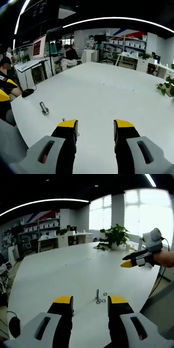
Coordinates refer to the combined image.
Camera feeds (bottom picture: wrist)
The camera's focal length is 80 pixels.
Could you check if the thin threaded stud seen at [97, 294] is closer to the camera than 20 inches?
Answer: yep
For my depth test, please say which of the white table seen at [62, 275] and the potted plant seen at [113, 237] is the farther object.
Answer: the potted plant
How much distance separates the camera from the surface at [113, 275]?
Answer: approximately 484 millimeters
